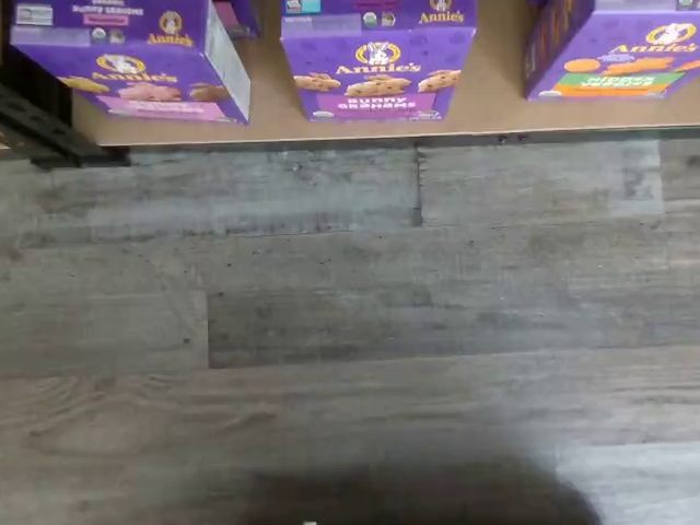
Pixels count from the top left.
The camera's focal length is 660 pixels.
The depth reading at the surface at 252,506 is 70 cm.
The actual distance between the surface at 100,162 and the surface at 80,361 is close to 22 cm.
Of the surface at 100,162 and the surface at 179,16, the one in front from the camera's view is the surface at 179,16.
